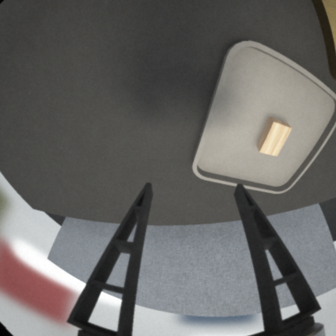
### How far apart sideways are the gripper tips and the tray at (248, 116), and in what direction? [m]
right by 0.069 m

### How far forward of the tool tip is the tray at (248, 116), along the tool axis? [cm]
8.1 cm

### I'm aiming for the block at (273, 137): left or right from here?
right

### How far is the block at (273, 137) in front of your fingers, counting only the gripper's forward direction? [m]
0.064 m

